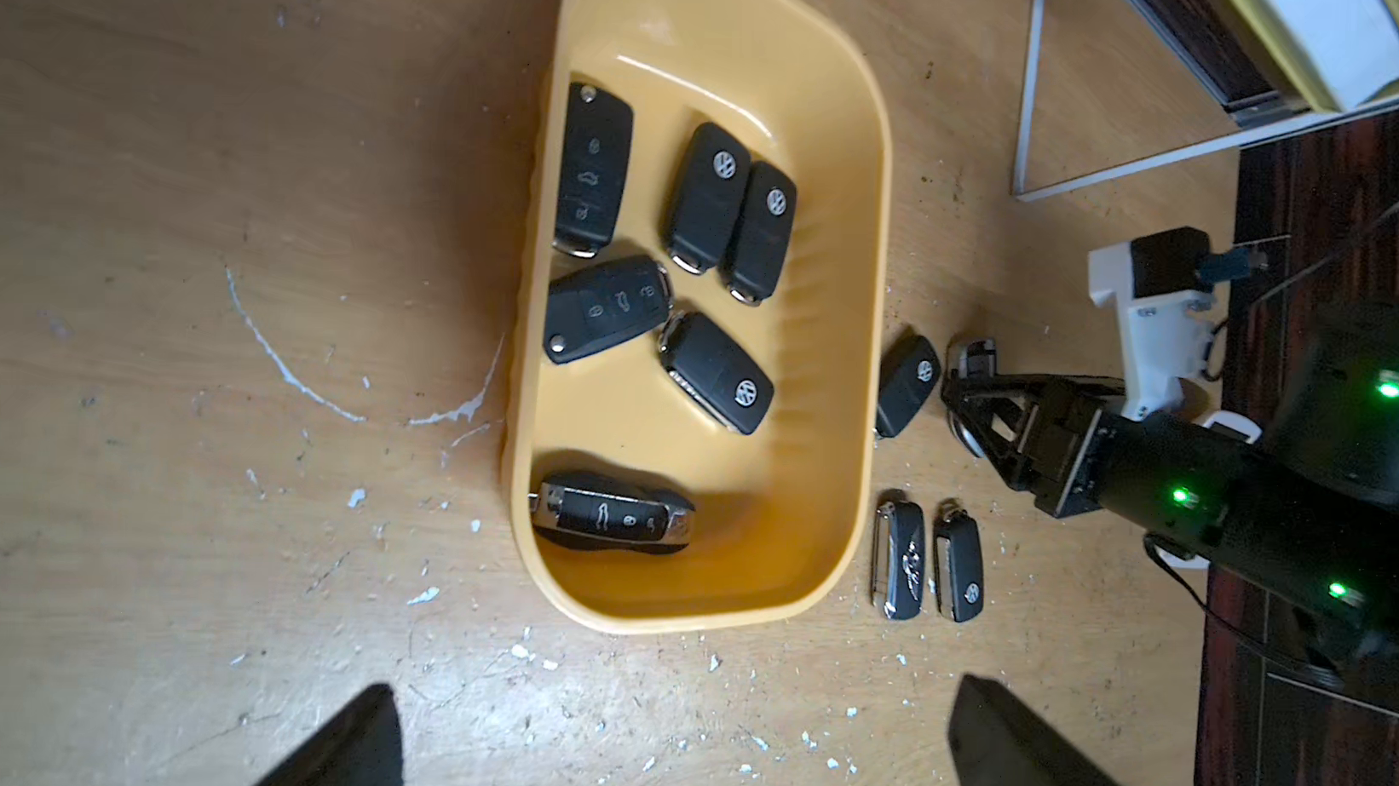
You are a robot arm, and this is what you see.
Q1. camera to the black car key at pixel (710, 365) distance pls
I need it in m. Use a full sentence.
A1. Relative to the camera, the black car key at pixel (710, 365) sits at a depth of 0.282 metres.

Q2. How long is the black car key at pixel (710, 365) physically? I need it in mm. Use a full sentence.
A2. Taking its longest dimension, the black car key at pixel (710, 365) measures about 68 millimetres.

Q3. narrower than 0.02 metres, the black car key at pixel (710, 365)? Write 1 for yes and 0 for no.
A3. 0

